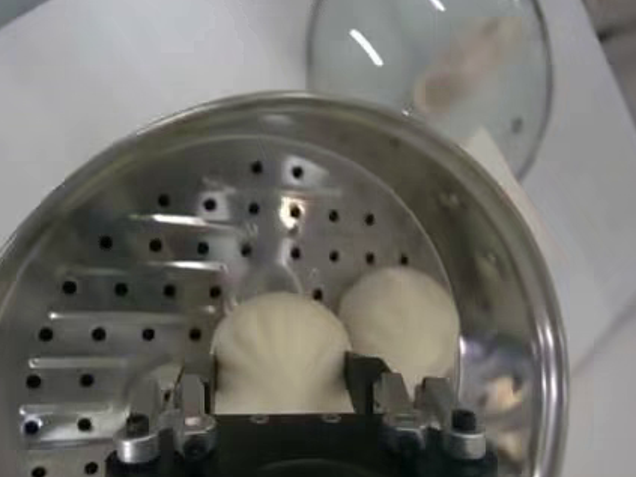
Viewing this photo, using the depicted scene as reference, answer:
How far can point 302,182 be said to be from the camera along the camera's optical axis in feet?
0.930

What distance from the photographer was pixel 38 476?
0.736 feet

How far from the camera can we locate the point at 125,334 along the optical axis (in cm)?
24.2

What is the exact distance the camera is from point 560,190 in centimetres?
59.1

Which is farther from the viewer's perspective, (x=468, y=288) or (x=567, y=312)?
(x=567, y=312)

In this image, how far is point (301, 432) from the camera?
0.155 meters

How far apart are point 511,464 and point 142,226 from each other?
248mm

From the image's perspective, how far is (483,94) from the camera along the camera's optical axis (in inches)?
21.30

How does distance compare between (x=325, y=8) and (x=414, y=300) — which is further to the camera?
(x=325, y=8)

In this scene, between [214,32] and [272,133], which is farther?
[214,32]

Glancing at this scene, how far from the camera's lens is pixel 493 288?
0.982 ft

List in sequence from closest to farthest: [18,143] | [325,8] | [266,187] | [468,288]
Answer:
[266,187] → [468,288] → [18,143] → [325,8]

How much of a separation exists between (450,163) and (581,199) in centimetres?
41.8

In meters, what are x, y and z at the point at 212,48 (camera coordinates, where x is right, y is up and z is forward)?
(-0.089, 0.159, 0.413)

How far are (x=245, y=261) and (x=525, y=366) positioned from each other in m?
0.170

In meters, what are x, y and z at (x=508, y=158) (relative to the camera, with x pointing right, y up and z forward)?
(0.201, 0.084, 0.556)

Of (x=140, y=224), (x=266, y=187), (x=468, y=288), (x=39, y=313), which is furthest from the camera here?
(x=468, y=288)

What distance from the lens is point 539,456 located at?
0.944 feet

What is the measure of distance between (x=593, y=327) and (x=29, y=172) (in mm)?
620

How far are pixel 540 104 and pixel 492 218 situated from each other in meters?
0.367

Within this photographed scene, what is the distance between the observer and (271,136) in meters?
0.268

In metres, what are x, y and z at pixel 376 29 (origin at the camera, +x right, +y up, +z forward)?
(0.053, 0.195, 0.479)

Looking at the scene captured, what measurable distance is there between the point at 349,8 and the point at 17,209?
33.7 centimetres
